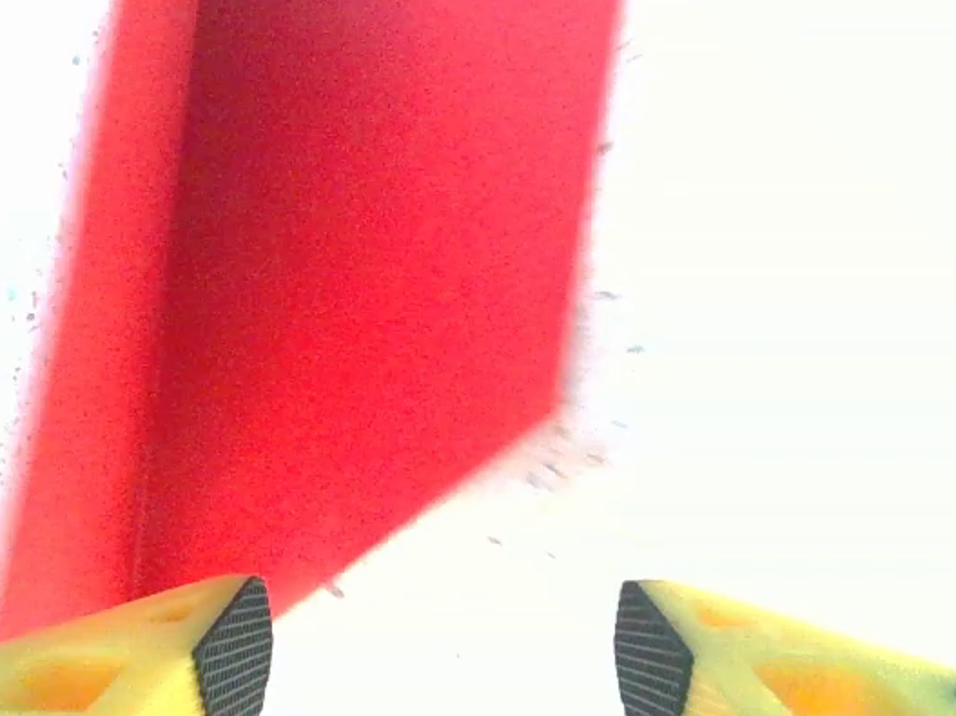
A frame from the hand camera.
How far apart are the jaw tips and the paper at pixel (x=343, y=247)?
around 7.5 centimetres
